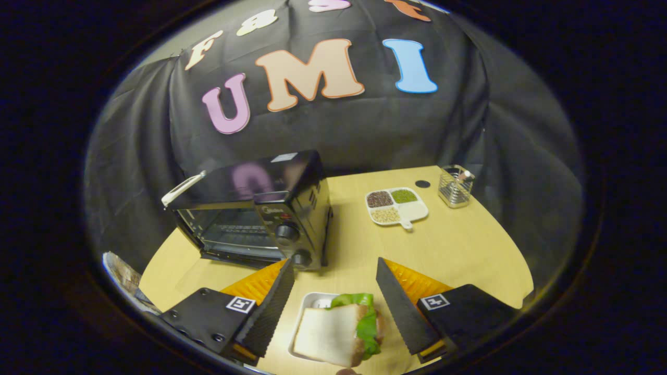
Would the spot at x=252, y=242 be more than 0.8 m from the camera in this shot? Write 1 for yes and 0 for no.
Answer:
0
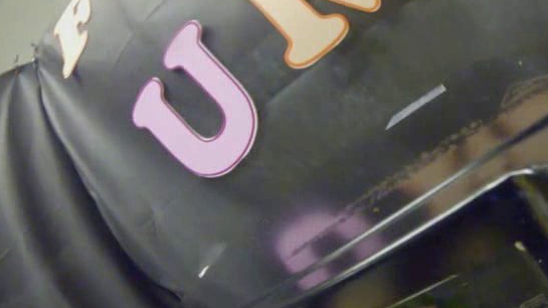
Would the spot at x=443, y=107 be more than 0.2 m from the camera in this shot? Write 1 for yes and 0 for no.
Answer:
1
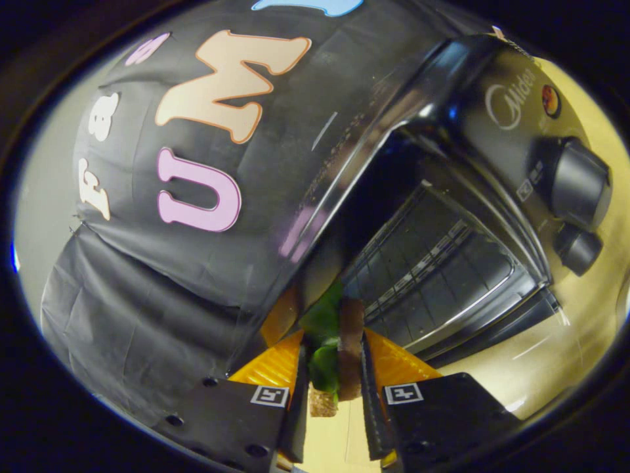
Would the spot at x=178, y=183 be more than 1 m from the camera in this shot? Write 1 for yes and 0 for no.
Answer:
0
